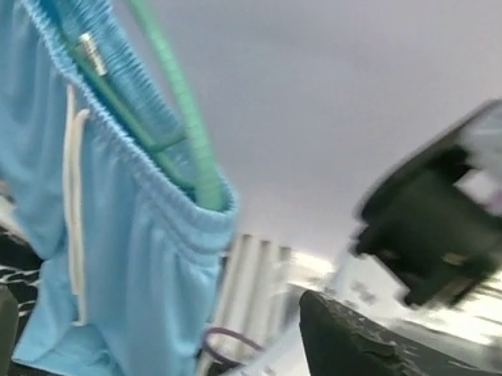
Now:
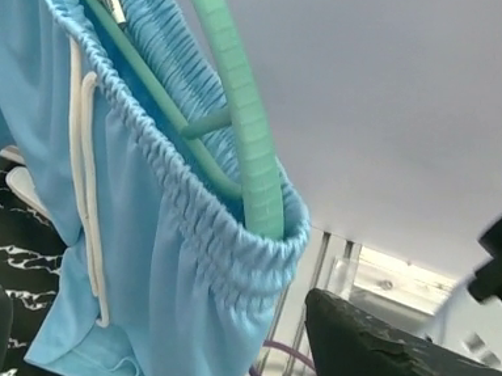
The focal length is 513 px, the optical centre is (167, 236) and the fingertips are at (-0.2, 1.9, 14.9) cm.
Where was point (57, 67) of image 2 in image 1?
[51, 108]
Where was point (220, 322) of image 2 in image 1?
[184, 279]
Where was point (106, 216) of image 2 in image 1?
[90, 221]
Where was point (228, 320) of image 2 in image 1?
[189, 275]
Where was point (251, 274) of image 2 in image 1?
[202, 236]
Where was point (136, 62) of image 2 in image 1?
[114, 101]
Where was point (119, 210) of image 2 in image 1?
[101, 214]
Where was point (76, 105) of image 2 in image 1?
[70, 134]
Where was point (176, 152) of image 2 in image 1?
[149, 159]
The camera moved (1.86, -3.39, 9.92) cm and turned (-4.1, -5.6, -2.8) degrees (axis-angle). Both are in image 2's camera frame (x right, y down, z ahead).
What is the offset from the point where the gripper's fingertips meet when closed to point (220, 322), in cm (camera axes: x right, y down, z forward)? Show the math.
Match in image 1: (184, 279)
Lens distortion: small
Corrected for the turn = (184, 279) rotated by (4.1, 5.6, 2.8) degrees = (233, 244)
Parallax in y = 244 − 322 = -78 px
Pixels from centre = 244 − 236 = 8 px
Depth = (focal length × move down − pixels from centre × move ahead) ÷ parallax = (513 × (-3.39) − 8 × 9.92) ÷ (-78) = (-1739.07 − 79.36) ÷ (-78) = -1818.43 ÷ (-78) = 23.3 cm
Right of the camera = (x − centre x) × depth ÷ focal length = (220 − 167) × 23.3 ÷ 513 = 2.4 cm
Down from the camera = (y − centre y) × depth ÷ focal length = (322 − 236) × 23.3 ÷ 513 = 3.9 cm
From the fingertips = (right, down, depth) − fingertips = (2.4, 3.9, 23.3) − (-0.2, 1.9, 14.9) = (2.6, 2.0, 8.4) cm
Between the fingers? no
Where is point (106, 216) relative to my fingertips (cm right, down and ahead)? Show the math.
Match in image 1: (90, 221)
Lens distortion: small
Corrected for the turn = (90, 221) rotated by (4.1, 5.6, 2.8) degrees = (142, 182)
Parallax in x = 142 − 106 = 36 px
Pixels from centre = 142 − 167 = -25 px
Depth = (focal length × move right − pixels from centre × move ahead) ÷ parallax = (513 × 1.86 − (-25) × 9.92) ÷ 36 = (954.18 − (-248)) ÷ 36 = 1202.18 ÷ 36 = 33.4 cm
Right of the camera = (x − centre x) × depth ÷ focal length = (106 − 167) × 33.4 ÷ 513 = -4.0 cm
Down from the camera = (y − centre y) × depth ÷ focal length = (216 − 236) × 33.4 ÷ 513 = -1.3 cm
From the fingertips = (right, down, depth) − fingertips = (-4.0, -1.3, 33.4) − (-0.2, 1.9, 14.9) = (-3.8, -3.2, 18.5) cm
Between the fingers? no
